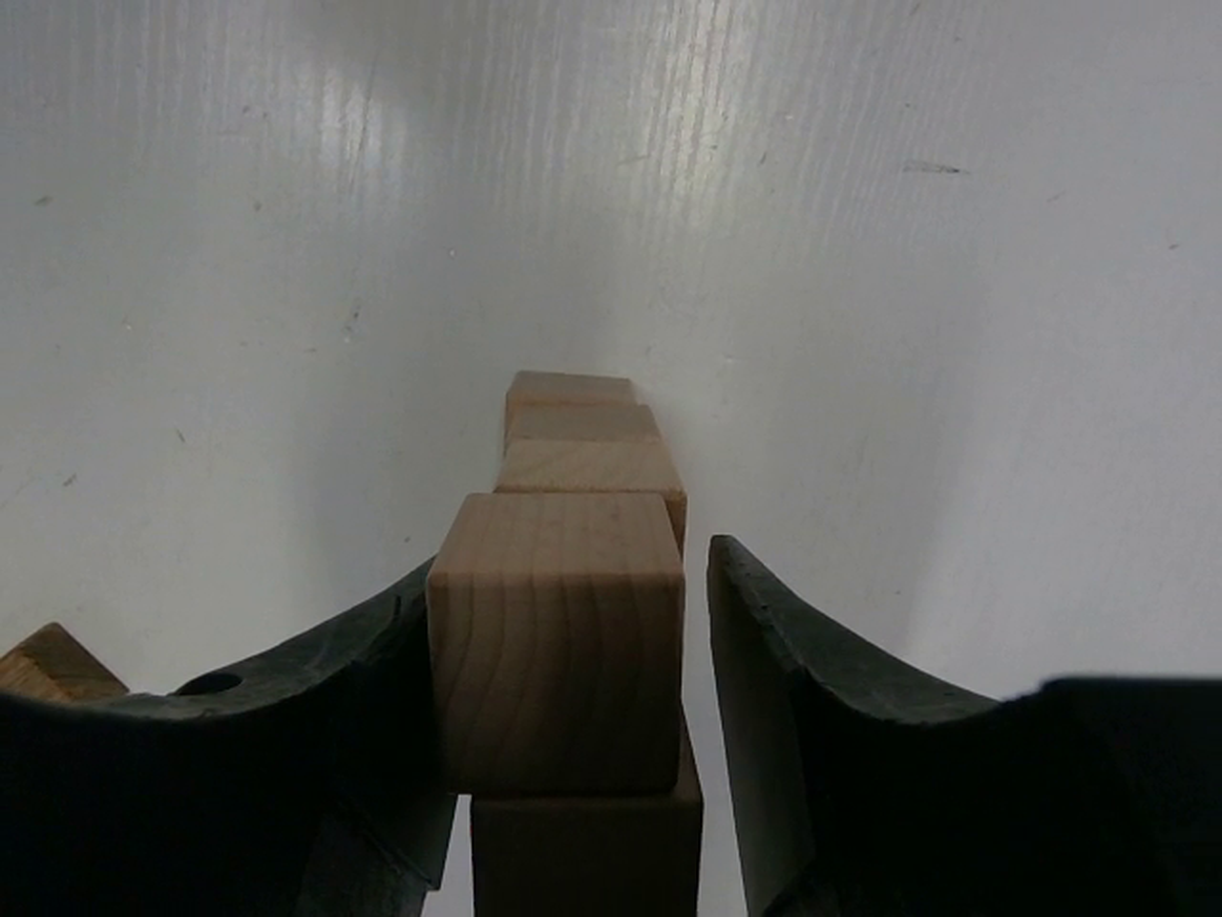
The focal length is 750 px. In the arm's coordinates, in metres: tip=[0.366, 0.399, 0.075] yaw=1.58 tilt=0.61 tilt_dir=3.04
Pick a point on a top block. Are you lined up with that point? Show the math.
Top block: pixel (556, 640)
Spot straight below the gripper: (599, 547)
Offset right in the image ≈ -0.007 m
Offset up in the image ≈ 0.014 m (as if seen from straight overhead; perspective puts the point's pixel below the landing spot)
Image right, in the arm's axes = (cos(yaw), sin(yaw)) = (cos(1.58), sin(1.58)) = (-0.009, 1.000)
Image up, in the arm's axes = (-sin(yaw), cos(yaw)) = (-1.000, -0.009)
Move = offset right · image right + offset up · image up = -0.007 · (-0.009, 1.000) + 0.014 · (-1.000, -0.009) = (-0.014, -0.007) m
Goal = tip + move = (0.366, 0.399) + (-0.014, -0.007) = (0.352, 0.392) m
Length of the move = √((-0.014)² + (-0.007)²) = 0.016 m
Lined up (within 0.02 m)? 0.016 < 0.02, so yes
